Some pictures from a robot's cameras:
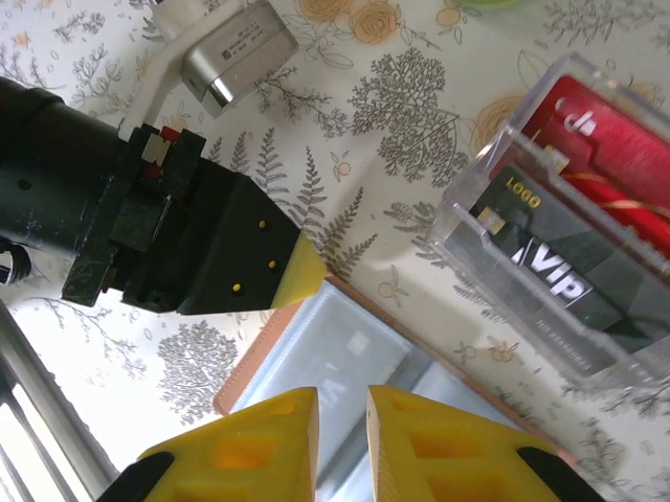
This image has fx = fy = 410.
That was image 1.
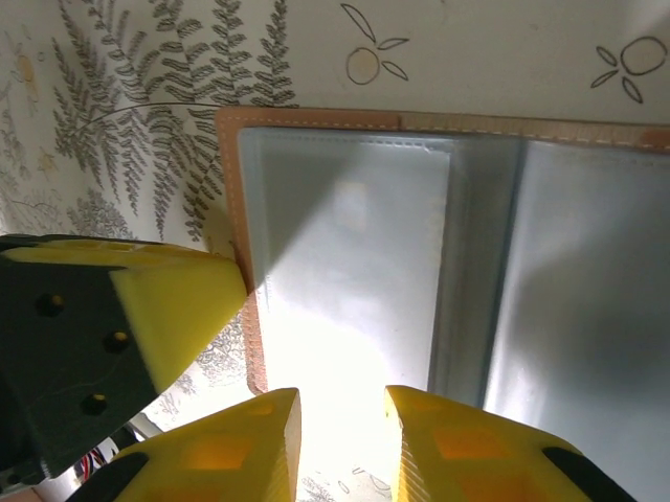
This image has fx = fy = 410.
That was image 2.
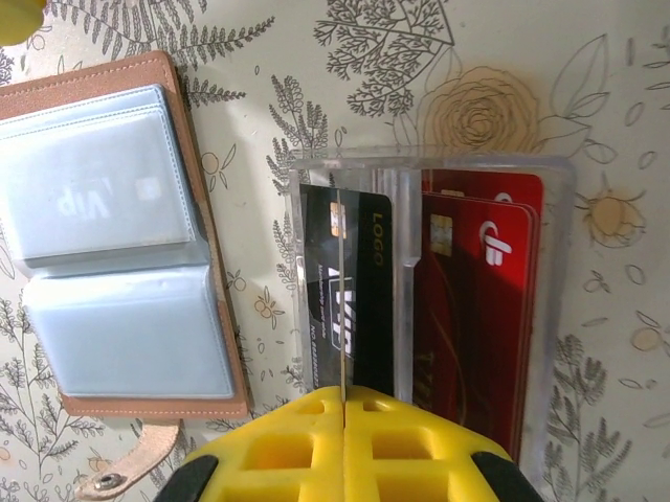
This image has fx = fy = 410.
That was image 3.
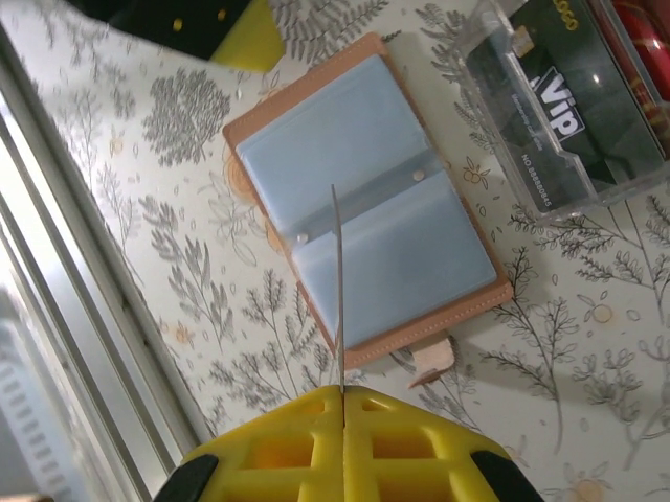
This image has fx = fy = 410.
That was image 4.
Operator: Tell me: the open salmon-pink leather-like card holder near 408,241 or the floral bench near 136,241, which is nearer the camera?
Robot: open salmon-pink leather-like card holder
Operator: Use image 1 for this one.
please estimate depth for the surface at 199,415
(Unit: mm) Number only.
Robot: 247
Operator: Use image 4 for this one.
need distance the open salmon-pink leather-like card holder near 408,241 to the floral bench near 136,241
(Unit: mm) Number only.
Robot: 178
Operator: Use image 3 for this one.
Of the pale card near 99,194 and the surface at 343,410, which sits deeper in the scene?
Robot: pale card near 99,194
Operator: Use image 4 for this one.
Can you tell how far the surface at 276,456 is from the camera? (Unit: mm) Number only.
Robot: 72
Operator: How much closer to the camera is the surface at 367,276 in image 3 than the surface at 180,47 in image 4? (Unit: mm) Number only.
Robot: 42
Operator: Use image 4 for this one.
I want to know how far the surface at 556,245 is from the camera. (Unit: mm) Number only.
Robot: 208
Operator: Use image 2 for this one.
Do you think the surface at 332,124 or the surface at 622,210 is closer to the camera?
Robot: surface at 622,210
